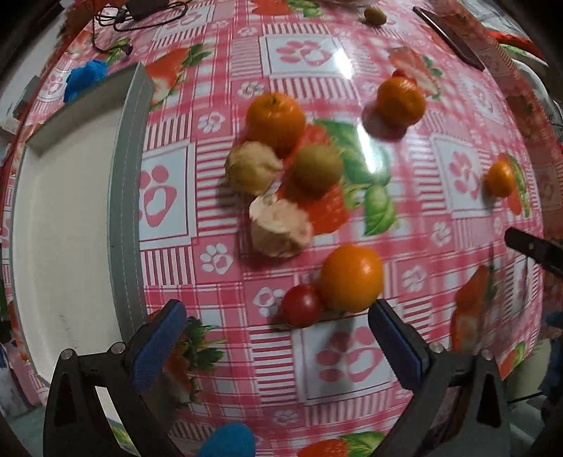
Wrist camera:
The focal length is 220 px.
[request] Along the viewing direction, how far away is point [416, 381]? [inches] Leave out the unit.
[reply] 2.1
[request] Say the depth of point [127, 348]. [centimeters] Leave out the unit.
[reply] 6.3
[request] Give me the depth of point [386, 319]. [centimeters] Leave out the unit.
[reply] 8.8
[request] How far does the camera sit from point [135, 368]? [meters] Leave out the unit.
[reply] 0.055
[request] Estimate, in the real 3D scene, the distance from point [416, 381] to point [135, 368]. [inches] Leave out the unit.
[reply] 3.9
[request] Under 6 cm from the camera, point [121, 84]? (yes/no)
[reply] no
